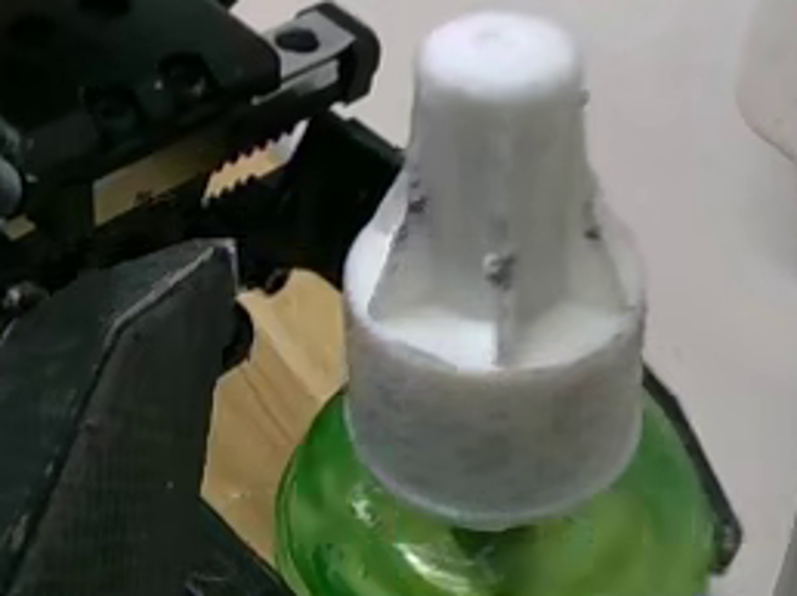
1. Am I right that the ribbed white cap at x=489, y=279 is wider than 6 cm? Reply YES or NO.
NO
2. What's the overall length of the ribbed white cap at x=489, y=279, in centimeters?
5.1 cm
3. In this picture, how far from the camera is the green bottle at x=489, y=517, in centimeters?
11.9 cm
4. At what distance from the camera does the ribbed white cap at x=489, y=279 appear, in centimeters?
11.1 cm
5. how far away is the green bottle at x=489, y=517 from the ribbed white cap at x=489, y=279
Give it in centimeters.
2.6 cm
